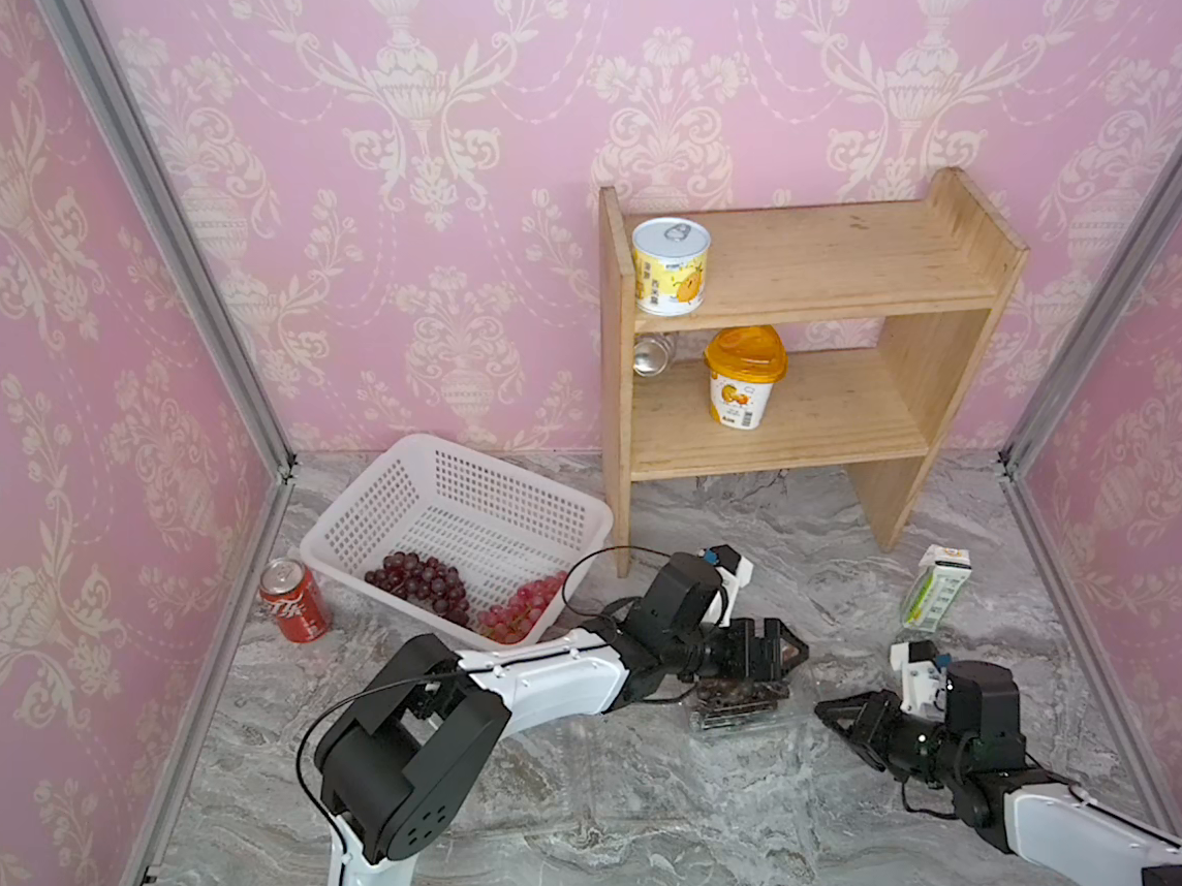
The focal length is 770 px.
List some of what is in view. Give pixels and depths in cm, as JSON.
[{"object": "small glass jar on shelf", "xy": [653, 351], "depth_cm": 96.4}, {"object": "wooden two-tier shelf", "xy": [837, 340], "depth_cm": 109.5}, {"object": "orange lid white cup", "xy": [744, 364], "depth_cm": 89.5}, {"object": "yellow white can on shelf", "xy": [670, 273], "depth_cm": 72.2}]
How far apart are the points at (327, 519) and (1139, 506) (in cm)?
106.2
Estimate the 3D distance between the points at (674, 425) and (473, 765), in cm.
57.2
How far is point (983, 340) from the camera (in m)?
0.822
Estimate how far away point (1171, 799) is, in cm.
93.5
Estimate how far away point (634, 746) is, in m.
0.927
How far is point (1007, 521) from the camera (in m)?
1.155
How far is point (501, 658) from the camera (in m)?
0.584
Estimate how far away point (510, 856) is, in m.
0.849
